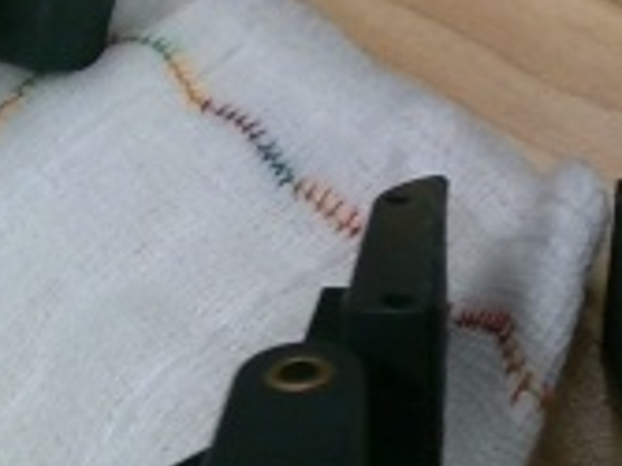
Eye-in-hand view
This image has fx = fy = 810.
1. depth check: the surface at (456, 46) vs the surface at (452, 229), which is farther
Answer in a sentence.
The surface at (456, 46) is deeper.
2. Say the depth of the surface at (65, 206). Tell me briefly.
Roughly 12.3 centimeters.
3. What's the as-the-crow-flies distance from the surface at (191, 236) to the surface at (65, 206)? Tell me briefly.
Around 2.2 centimeters.
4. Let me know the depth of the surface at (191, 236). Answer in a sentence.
Its depth is about 11.2 centimeters.
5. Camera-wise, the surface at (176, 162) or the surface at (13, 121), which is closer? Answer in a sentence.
The surface at (176, 162) sits closer.
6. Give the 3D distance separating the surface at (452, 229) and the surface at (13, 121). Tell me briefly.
roughly 8.7 centimeters
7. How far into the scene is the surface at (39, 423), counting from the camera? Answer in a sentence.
The surface at (39, 423) sits about 10.3 centimeters away.
